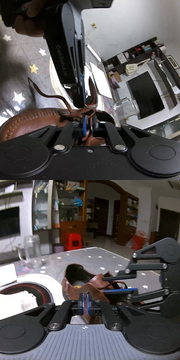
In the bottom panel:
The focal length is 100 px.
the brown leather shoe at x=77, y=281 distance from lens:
29.7 centimetres
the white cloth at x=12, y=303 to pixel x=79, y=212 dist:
276.5 centimetres
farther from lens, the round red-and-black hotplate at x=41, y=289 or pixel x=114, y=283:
the round red-and-black hotplate at x=41, y=289
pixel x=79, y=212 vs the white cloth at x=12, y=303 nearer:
the white cloth at x=12, y=303
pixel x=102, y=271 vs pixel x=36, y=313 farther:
pixel x=102, y=271
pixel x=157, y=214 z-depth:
324.7 centimetres
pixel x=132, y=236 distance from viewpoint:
358.6 centimetres
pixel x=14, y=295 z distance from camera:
25.0 centimetres
